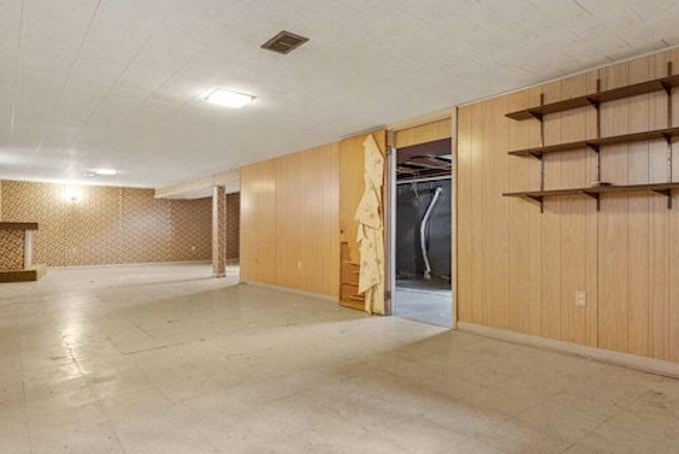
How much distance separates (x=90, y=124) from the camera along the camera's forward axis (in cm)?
563

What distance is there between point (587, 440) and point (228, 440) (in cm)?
191

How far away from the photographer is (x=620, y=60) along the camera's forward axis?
353cm

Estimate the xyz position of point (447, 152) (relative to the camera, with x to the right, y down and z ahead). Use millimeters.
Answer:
(1667, -1145, 6530)

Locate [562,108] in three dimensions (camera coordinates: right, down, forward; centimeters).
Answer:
(203, -108, 387)

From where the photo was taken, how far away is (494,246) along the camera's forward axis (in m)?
4.45

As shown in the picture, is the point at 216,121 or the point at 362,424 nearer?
the point at 362,424

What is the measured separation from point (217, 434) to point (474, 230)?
3408 mm

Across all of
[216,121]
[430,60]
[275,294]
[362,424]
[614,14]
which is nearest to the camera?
[362,424]

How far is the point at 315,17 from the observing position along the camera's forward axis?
2.83 meters

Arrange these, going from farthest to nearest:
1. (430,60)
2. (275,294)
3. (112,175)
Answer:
(112,175) > (275,294) > (430,60)

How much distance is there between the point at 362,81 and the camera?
406cm

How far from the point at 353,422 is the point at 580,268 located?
2.63 m

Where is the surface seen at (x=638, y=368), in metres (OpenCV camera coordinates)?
(2.43, 1.15, 3.37)

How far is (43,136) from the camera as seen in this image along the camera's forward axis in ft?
21.0

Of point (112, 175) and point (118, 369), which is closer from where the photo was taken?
point (118, 369)

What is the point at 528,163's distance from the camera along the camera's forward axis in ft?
13.7

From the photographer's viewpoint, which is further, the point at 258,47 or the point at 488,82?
the point at 488,82

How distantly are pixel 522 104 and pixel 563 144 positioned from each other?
2.29ft

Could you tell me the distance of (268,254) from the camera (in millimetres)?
8277

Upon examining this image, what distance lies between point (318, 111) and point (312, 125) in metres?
0.69

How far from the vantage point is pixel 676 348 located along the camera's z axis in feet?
10.5

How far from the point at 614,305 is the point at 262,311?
414cm
